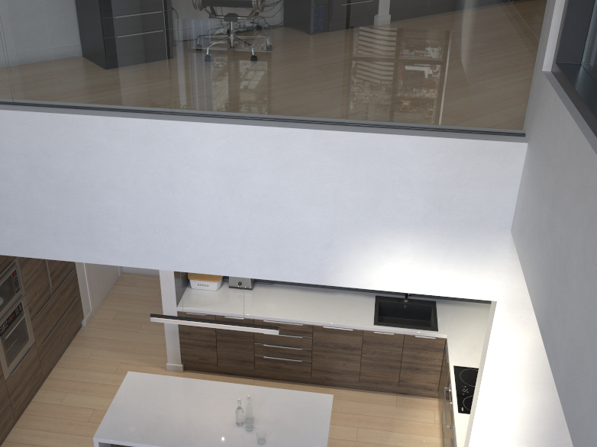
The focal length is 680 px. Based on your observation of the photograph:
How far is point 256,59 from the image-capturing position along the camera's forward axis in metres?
3.80

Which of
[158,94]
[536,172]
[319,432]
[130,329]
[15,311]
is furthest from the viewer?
[130,329]

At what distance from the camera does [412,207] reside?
158 inches

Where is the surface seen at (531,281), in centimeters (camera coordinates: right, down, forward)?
(115, 29, 339)

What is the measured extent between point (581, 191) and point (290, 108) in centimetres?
177

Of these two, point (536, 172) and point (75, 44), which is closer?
point (536, 172)

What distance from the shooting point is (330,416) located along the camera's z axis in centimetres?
560

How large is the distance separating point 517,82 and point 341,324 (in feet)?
11.7

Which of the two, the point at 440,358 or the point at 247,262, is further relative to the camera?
the point at 440,358

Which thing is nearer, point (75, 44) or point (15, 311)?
point (75, 44)

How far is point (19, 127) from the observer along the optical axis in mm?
4093

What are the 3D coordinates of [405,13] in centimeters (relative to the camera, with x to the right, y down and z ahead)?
(56, -111, 358)

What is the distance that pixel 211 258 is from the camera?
4.36m

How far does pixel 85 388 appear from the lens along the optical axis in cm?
702

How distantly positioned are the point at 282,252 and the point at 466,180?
120 centimetres

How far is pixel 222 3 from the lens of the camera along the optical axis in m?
3.68

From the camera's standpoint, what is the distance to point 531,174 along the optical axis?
141 inches

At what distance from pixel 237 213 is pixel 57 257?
52.2 inches

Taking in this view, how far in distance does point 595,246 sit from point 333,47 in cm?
185

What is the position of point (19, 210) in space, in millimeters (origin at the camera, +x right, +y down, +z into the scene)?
(-1825, -87, 4380)

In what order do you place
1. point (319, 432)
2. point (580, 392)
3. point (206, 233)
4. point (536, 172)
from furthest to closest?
1. point (319, 432)
2. point (206, 233)
3. point (536, 172)
4. point (580, 392)

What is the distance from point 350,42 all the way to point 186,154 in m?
1.16

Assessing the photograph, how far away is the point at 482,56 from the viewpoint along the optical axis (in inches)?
143
